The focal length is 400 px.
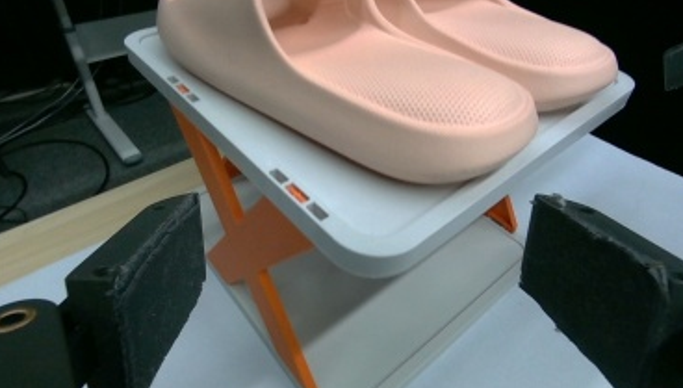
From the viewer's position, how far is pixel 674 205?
0.44m

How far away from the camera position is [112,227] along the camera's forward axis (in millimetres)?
397

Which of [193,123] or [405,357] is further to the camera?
[405,357]

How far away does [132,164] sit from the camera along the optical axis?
147.7cm

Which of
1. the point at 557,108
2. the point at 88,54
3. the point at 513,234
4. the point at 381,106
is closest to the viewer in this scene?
the point at 381,106

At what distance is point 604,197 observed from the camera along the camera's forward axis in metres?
0.45

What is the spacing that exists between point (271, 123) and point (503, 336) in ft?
0.80

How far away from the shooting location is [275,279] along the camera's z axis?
0.33m

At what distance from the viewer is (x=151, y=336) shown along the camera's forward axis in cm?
6.7

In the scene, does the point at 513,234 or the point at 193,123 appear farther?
the point at 513,234

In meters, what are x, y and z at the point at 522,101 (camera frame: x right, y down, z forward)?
(0.076, -0.039, 0.171)

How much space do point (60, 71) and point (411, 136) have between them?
88.76 inches

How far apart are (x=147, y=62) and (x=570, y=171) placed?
1.498 feet

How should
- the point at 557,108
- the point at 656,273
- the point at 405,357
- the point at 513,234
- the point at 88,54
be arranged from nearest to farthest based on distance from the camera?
the point at 656,273, the point at 557,108, the point at 405,357, the point at 513,234, the point at 88,54

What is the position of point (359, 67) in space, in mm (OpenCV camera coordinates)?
(8, -59, 187)

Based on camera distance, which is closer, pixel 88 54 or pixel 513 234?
pixel 513 234

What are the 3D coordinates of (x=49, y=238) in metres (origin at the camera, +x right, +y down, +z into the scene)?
(-0.285, 0.043, 0.381)

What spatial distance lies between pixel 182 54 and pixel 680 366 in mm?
242

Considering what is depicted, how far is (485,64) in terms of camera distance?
8.51 inches

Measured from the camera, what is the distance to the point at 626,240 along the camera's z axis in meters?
0.07

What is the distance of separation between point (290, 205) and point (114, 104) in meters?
1.94

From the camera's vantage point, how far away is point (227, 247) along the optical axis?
27.2 cm

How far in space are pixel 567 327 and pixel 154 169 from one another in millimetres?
1567
